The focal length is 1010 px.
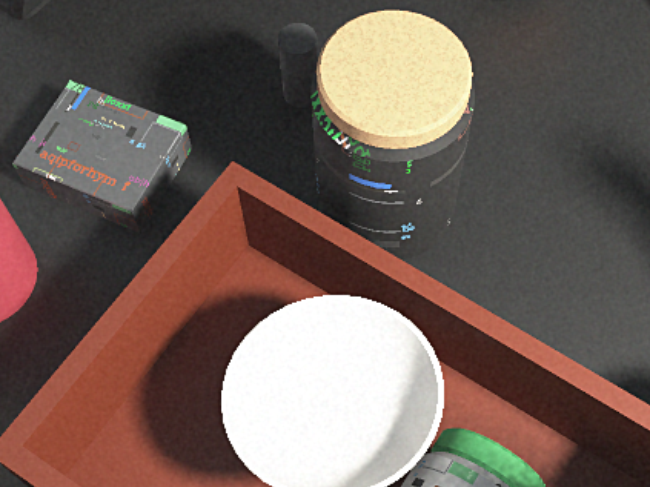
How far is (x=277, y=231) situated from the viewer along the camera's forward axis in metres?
0.581

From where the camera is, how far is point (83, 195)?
623 mm

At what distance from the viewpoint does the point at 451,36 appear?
52.5 centimetres

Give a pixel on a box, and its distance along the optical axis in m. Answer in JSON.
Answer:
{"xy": [103, 155], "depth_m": 0.628}

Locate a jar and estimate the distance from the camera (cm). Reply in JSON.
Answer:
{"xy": [392, 128], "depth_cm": 50.0}

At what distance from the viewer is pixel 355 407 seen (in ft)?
1.735

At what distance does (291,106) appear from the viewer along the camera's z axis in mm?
678

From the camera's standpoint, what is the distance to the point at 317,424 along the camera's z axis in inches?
20.68

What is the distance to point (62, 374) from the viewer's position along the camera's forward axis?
20.28 inches

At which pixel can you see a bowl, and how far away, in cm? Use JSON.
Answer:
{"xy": [332, 398], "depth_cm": 53.3}
